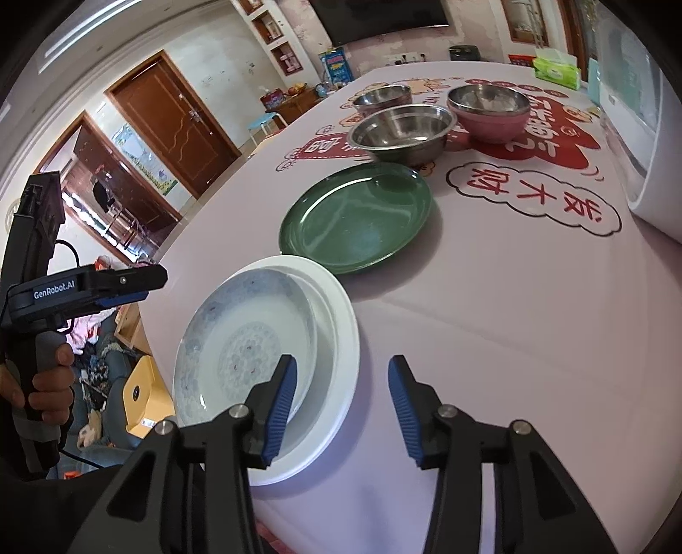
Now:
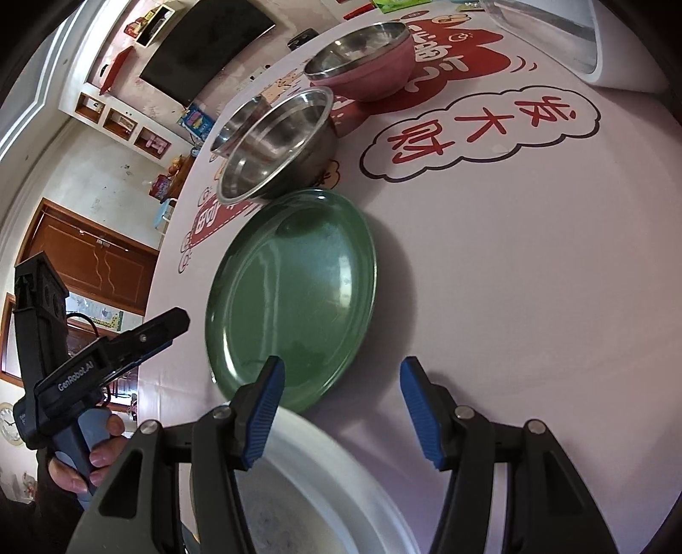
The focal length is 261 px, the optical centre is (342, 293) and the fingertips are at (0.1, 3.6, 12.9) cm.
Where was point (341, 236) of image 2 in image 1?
[413, 203]
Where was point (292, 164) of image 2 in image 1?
[407, 148]
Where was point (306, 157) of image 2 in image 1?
[418, 150]
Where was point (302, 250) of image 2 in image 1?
[381, 198]
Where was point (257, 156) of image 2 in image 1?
[386, 128]
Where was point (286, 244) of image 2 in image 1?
[373, 190]
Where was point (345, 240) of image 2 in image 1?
[414, 206]
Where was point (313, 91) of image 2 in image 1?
[446, 111]
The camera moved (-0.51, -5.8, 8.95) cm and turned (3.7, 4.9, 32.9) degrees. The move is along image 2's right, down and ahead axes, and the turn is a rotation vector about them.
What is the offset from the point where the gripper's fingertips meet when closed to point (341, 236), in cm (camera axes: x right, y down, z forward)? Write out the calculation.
Same point in image 1: (413, 203)
Lens distortion: too large to triangulate
Estimated depth ≈ 17.3 cm
Right of the camera = (x - centre x) * depth / focal length = (341 - 342) * 17.3 / 261 = -0.1 cm
Down from the camera = (y - centre y) * depth / focal length = (236 - 293) * 17.3 / 261 = -3.8 cm
From the fingertips = (right, down, depth) - fingertips = (-0.1, -3.8, 17.3) - (0.1, 3.6, 12.9) = (-0.2, -7.4, 4.4) cm
Is that point where the fingertips would close? no
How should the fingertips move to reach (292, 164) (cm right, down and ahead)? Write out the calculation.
Same point in image 1: (407, 148)
Lens distortion: too large to triangulate
Estimated depth ≈ 17.4 cm
Right of the camera ≈ -3.7 cm
Down from the camera ≈ -9.5 cm
From the fingertips = (right, down, depth) - fingertips = (-3.7, -9.5, 17.4) - (0.1, 3.6, 12.9) = (-3.8, -13.1, 4.5) cm
Is that point where the fingertips would close? no
